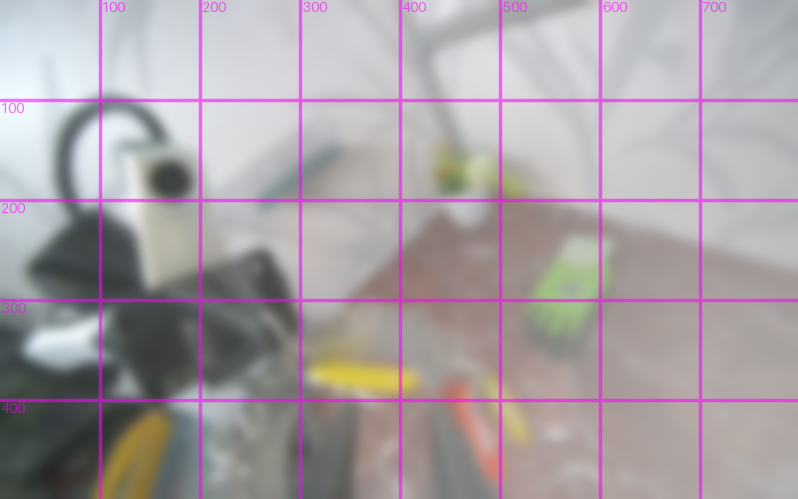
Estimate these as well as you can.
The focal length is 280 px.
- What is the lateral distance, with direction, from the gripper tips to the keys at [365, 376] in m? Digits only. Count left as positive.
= +0.010
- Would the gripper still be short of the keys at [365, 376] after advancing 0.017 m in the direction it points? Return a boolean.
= true
